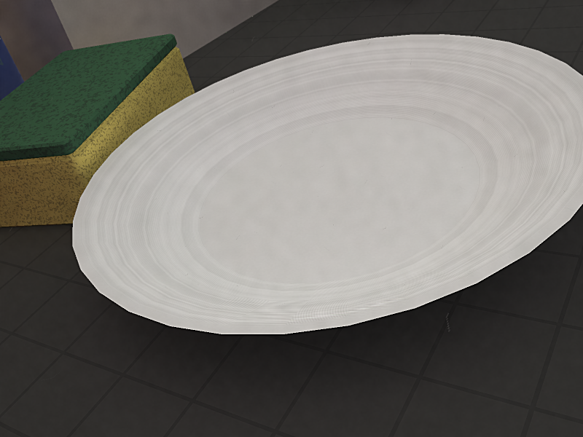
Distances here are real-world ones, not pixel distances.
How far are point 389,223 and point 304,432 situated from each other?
0.079 meters

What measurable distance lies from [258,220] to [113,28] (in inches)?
7.84

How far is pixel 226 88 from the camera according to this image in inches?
11.46

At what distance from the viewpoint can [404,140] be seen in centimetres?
25.0

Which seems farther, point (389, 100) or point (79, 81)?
point (79, 81)

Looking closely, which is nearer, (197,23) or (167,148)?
(167,148)

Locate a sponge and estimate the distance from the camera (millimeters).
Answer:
[79, 122], 251 millimeters

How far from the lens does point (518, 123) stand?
224 mm

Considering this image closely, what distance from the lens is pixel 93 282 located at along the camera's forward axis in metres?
0.188

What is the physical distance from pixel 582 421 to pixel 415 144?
129mm

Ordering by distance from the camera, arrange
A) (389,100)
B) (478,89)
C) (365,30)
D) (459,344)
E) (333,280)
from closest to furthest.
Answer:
(459,344)
(333,280)
(478,89)
(389,100)
(365,30)

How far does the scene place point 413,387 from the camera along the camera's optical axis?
159 mm

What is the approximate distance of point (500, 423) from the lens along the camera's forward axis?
0.145m

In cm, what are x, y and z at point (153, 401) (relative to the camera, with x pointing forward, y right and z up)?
(17.7, -3.9, -5.1)

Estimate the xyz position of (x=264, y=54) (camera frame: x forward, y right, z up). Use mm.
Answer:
(378, -16, 98)

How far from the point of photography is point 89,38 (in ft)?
1.172

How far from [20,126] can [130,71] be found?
0.177 feet

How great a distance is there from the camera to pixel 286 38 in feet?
1.283
